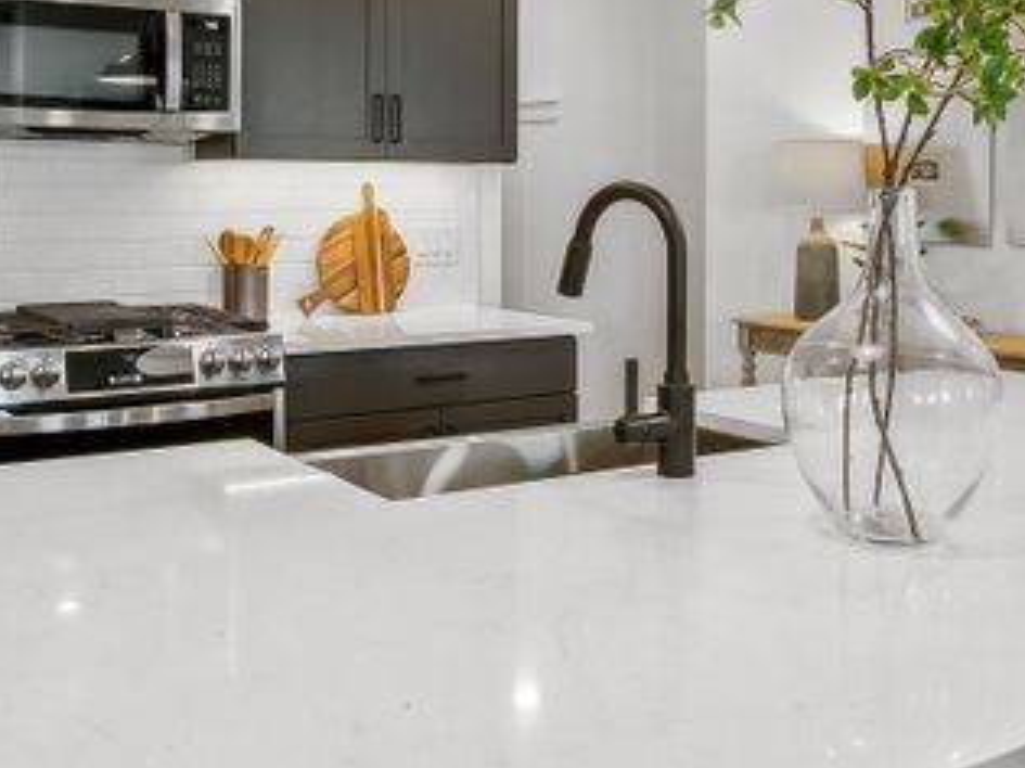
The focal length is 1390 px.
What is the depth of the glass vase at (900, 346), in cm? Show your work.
Opposite edges: (906, 184), (873, 544)
Physical span ≈ 36.5 cm
Apparent span = sqrt((906 - 873)^2 + (544 - 184)^2) = 362 px
Depth = focal length * physical span / apparent span = 1390 * 36.5 / 362 = 140.2 cm
